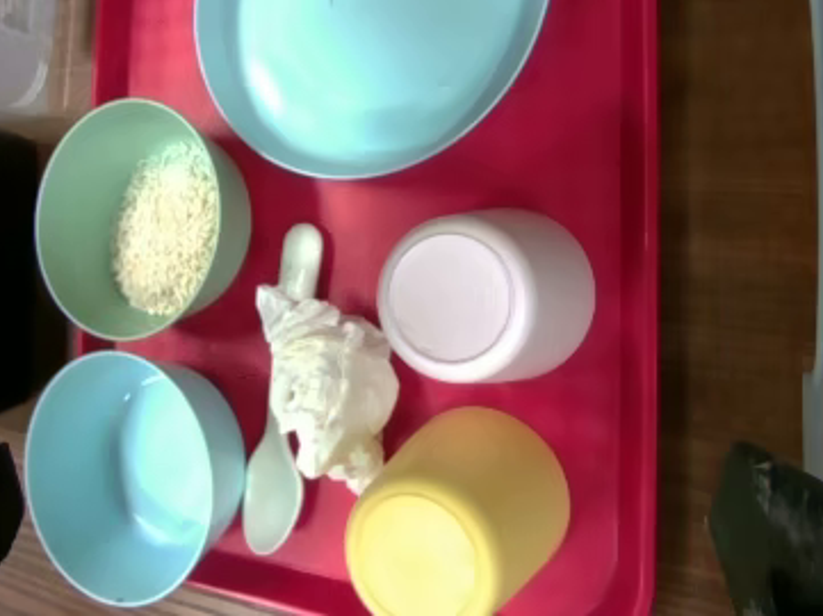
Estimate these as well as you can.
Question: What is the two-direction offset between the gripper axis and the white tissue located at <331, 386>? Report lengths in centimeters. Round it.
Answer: 1 cm left, 14 cm down.

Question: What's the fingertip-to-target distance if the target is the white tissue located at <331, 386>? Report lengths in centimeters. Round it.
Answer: Approximately 23 cm.

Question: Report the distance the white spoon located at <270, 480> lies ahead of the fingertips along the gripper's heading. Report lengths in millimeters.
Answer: Approximately 200 mm.

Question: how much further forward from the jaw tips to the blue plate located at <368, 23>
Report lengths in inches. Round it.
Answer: Approximately 12 in.

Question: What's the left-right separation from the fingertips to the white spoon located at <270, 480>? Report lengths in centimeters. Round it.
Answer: 4 cm left.

